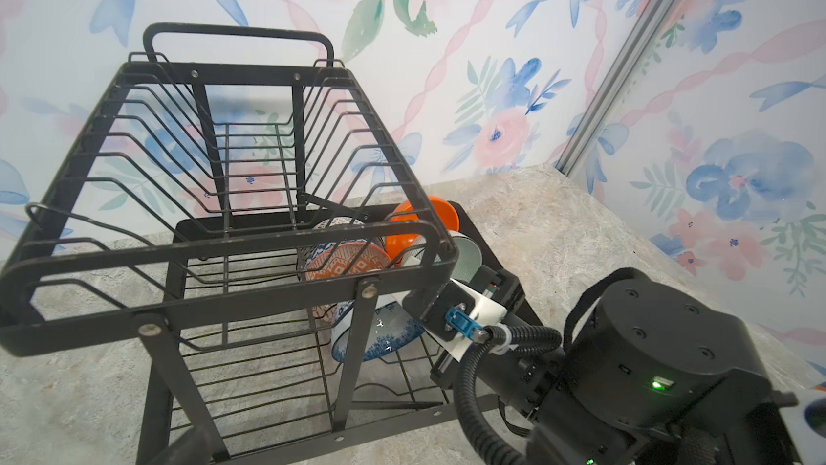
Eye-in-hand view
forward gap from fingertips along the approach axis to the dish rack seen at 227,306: 7.2 centimeters
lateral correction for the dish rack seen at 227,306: left
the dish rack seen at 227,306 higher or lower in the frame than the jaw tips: higher
